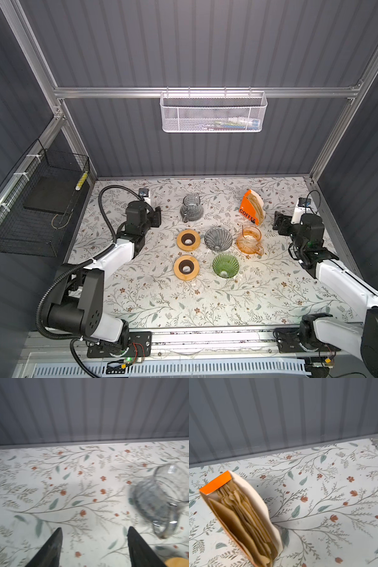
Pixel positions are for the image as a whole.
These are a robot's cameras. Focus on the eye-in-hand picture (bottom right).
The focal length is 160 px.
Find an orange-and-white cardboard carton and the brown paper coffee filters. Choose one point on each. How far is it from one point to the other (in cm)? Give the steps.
Orange-and-white cardboard carton: pixel (258, 500), depth ≈ 25.0 cm
Brown paper coffee filters: pixel (245, 521), depth ≈ 24.1 cm
Difference in the image plane ≈ 3.3 cm
Depth difference = 25.0 - 24.1 = 0.9 cm
Straight-line distance = √(difference in the image plane² + depth difference²) = √(3.3² + 0.9²) = 3.4 cm
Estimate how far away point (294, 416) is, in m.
0.441
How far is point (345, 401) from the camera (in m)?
0.425
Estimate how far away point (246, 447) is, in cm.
49.6
